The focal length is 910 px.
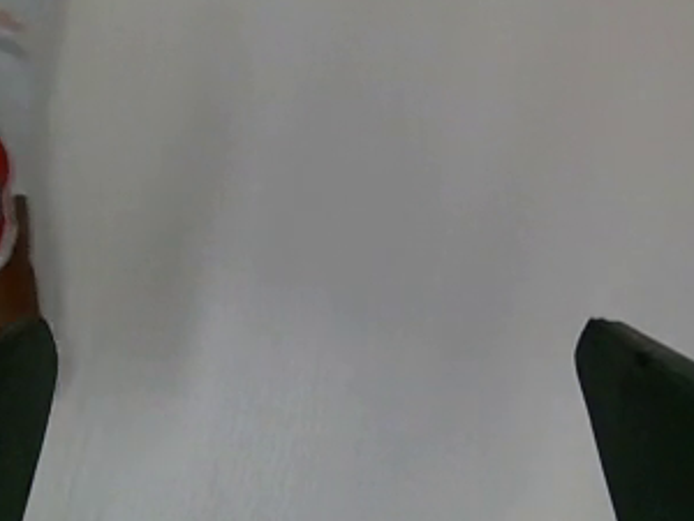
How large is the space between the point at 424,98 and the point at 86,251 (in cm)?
15.2

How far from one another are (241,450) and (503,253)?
0.137 metres

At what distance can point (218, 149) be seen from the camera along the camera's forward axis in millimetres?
357

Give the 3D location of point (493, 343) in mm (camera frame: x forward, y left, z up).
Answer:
(388, -63, -35)

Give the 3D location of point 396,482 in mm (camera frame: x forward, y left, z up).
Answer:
(375, -20, -91)

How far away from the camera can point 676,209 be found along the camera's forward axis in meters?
0.415

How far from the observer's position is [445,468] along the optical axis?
0.381 m

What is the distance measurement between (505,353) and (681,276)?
0.094 m

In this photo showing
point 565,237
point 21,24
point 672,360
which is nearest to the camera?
point 672,360

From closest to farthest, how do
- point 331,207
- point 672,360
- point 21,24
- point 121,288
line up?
point 672,360
point 21,24
point 121,288
point 331,207

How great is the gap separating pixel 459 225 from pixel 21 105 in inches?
7.35

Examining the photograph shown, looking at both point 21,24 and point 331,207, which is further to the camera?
point 331,207

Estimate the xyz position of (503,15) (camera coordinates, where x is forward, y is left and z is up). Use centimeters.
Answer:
(39.2, -6.8, 10.8)

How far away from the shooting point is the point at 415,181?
38.0 cm

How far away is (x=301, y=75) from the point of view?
367 millimetres

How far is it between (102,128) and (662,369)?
0.272 metres

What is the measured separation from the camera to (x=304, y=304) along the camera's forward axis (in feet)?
1.199

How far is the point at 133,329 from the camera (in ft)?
1.138

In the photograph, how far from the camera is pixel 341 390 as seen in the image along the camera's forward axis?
0.369 meters

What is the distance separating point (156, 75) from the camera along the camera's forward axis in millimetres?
350

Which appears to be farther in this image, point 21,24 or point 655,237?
point 655,237

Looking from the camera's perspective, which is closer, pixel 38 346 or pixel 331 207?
pixel 38 346

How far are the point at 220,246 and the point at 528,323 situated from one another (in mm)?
137
